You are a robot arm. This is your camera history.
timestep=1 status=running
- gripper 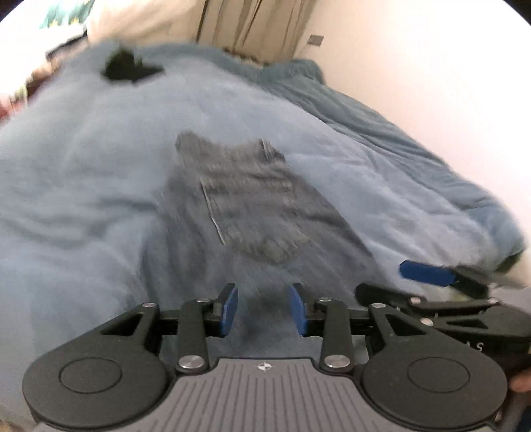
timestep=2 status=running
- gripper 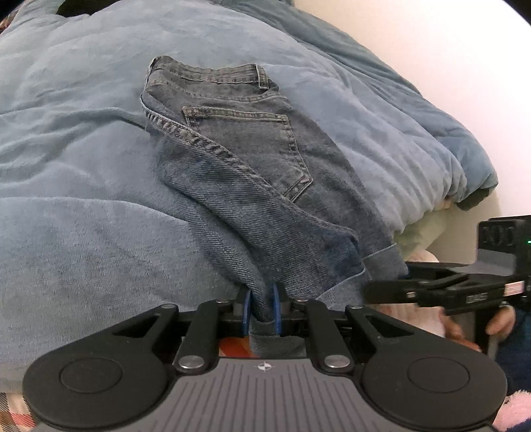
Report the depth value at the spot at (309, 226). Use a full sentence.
The spot at (309, 226) is at a depth of 17.4 centimetres.
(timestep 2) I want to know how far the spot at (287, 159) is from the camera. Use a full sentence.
The range from the camera to the spot at (287, 159) is 21.0 centimetres.
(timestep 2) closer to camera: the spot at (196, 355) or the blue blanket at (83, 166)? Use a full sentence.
Measured from the camera, the closer of the spot at (196, 355) and the blue blanket at (83, 166) is the spot at (196, 355).
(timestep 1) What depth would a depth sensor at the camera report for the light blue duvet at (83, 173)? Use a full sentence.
The range from the camera to the light blue duvet at (83, 173) is 28.5 centimetres.
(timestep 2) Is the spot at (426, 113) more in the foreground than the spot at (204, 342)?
no
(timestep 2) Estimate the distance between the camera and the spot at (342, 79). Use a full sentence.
Along the camera's viewing axis, the spot at (342, 79) is 49.7 centimetres out.
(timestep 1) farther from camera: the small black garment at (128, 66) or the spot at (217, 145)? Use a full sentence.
Of the small black garment at (128, 66) and the spot at (217, 145), the more remote from the camera is the small black garment at (128, 66).
